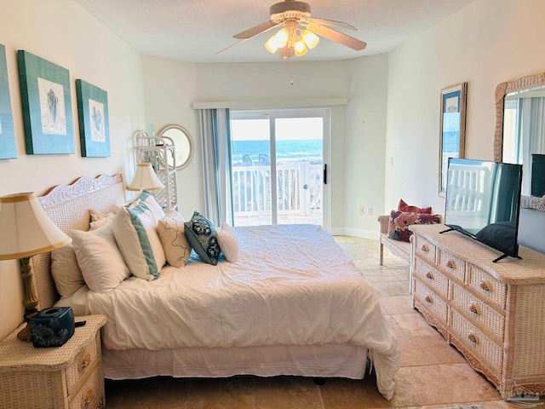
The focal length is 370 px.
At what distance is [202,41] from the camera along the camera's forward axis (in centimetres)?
412

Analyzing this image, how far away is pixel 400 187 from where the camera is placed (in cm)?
488

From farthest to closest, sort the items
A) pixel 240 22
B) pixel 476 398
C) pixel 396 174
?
pixel 396 174 > pixel 240 22 > pixel 476 398

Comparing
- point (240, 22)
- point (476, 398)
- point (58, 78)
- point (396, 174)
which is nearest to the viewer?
point (476, 398)

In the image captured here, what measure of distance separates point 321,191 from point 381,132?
125 cm

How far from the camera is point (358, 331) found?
215 cm

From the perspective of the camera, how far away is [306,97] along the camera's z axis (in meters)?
5.47

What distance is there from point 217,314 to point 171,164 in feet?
11.6

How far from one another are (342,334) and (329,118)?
4069mm

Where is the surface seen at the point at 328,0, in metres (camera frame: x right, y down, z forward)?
(0.45, -1.64, 3.00)

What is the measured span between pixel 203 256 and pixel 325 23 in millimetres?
1837

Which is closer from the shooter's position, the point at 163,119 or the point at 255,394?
the point at 255,394

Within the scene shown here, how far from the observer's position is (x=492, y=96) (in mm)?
2951

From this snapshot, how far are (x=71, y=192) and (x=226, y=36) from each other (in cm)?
232

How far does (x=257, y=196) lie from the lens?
579 cm

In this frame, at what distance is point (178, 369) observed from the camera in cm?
222

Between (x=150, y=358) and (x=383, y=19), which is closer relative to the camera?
(x=150, y=358)

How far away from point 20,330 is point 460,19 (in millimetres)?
4030

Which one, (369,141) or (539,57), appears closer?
(539,57)

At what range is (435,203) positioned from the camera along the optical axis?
396 cm

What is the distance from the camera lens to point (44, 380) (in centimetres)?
167

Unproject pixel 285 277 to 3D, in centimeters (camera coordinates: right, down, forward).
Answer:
(8, 46, 237)

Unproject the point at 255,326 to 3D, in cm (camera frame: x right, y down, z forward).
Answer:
(-10, 71, 216)
